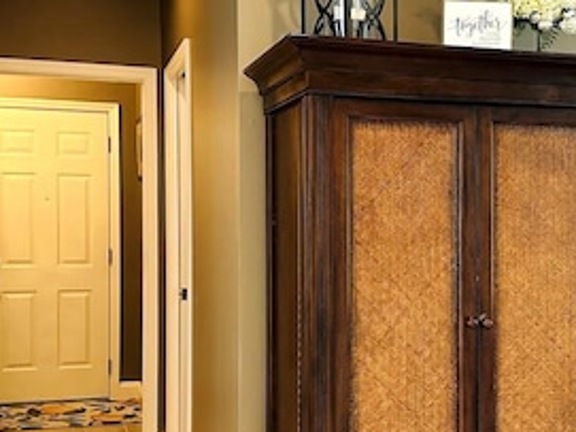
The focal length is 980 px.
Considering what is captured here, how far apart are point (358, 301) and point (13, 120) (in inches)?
202

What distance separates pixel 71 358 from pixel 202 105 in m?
3.87

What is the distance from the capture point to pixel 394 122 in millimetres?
2655

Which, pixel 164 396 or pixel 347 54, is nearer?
pixel 347 54

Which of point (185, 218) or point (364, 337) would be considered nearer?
point (364, 337)

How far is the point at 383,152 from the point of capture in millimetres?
2655

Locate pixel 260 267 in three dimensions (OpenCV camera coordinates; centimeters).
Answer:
(-8, 16, 317)

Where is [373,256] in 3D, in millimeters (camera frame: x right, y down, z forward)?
(232, 110, 2655)

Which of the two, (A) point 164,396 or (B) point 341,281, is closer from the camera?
(B) point 341,281

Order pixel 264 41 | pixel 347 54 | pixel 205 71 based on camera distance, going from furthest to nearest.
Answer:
pixel 205 71 > pixel 264 41 > pixel 347 54

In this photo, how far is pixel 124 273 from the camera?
7201mm

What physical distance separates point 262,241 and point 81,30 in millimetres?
2675

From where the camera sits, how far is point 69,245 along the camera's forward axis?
286 inches

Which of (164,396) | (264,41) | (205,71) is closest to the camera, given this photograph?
(264,41)

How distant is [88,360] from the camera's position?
7312mm

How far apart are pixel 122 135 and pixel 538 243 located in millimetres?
4937

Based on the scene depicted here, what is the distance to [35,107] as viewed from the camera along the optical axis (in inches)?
285

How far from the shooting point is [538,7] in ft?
9.48

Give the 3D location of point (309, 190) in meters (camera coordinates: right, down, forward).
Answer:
(0.06, -0.07, 2.61)

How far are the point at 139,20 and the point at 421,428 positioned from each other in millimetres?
3451

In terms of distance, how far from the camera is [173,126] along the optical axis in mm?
4927

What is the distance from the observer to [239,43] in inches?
125

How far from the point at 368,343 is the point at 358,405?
0.55 ft
